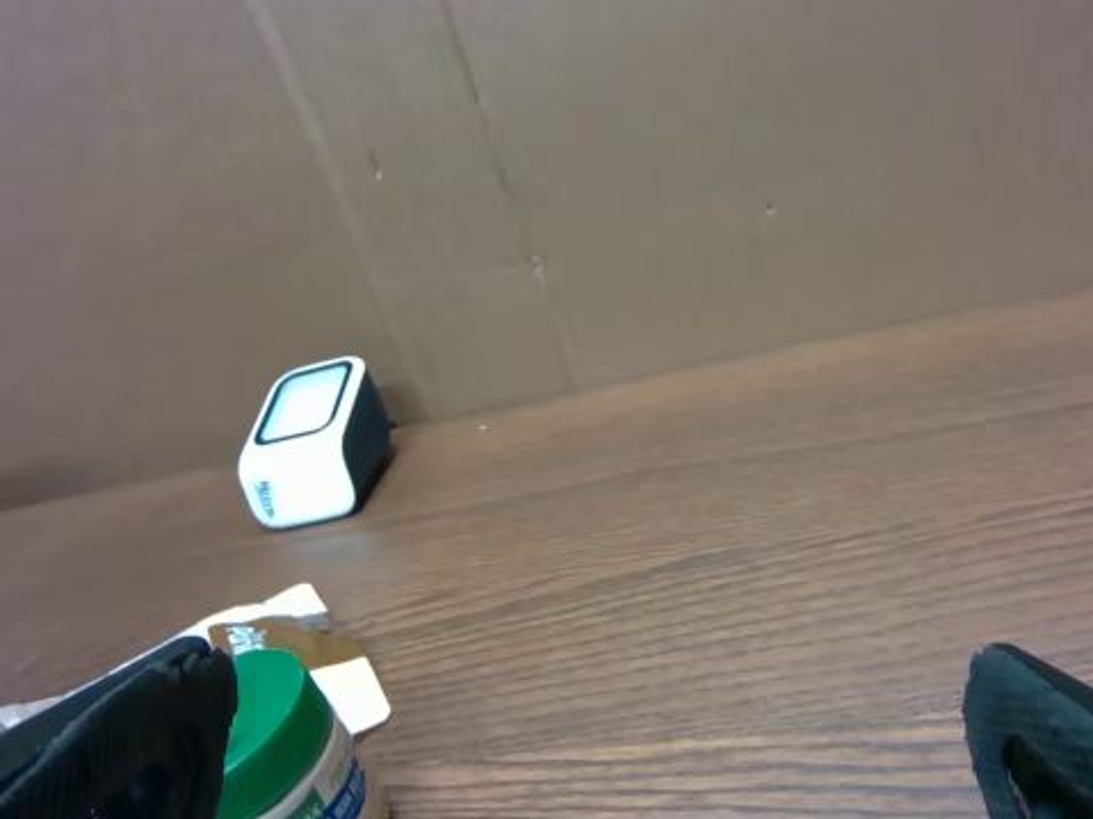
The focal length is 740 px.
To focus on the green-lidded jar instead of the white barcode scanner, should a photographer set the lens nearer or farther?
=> Nearer.
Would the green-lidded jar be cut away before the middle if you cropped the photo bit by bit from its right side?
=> No.
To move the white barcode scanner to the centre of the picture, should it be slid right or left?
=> Right.
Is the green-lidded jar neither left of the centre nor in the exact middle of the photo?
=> No.
